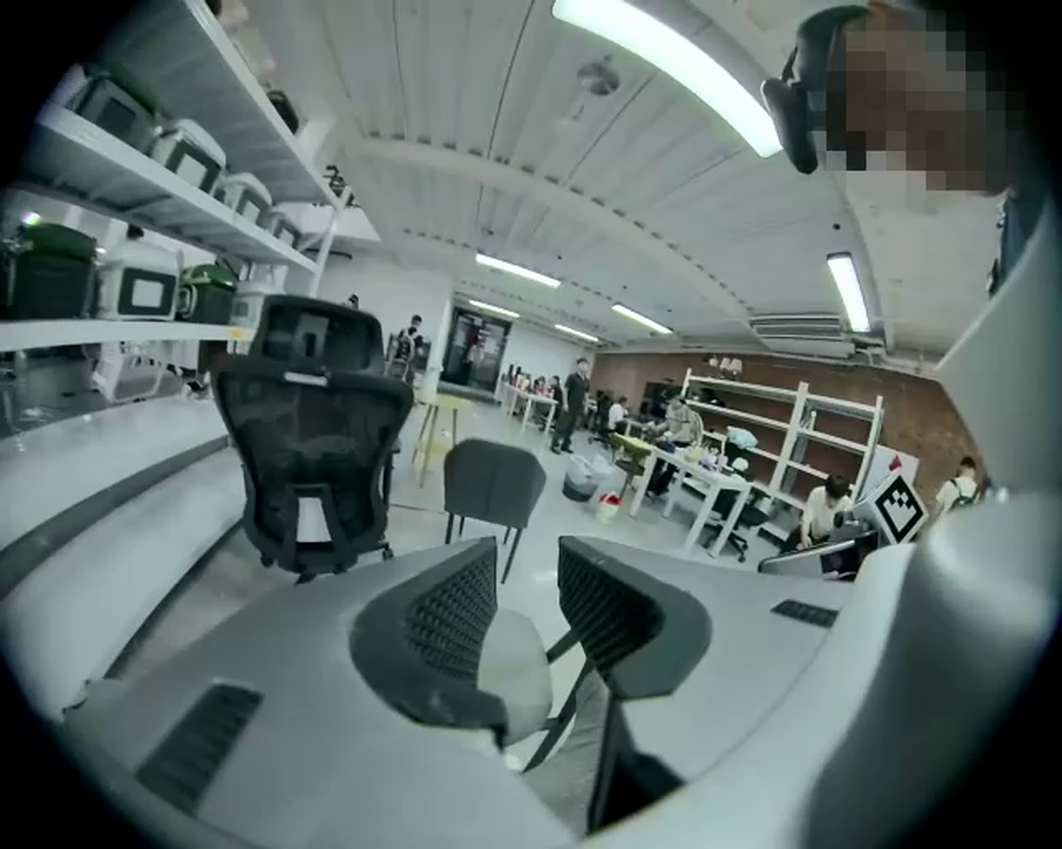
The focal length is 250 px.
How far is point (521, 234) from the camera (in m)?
2.896
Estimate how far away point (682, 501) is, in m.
3.173
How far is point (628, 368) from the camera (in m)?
5.539
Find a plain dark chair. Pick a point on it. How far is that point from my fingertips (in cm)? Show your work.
Where the fingertips would meet: at (545, 535), depth ≈ 11.0 cm
Plain dark chair: at (495, 480), depth ≈ 98.3 cm
Ahead = object depth - fingertip depth = 98.3 - 11.0 = 87.3 cm
Right of the fingertips ≈ -14.1 cm
Down from the fingertips ≈ 18.7 cm
Distance = sqrt(ahead^2 + right^2 + down^2) = sqrt(87.3^2 + (-14.1)^2 + 18.7^2) = 90.4 cm
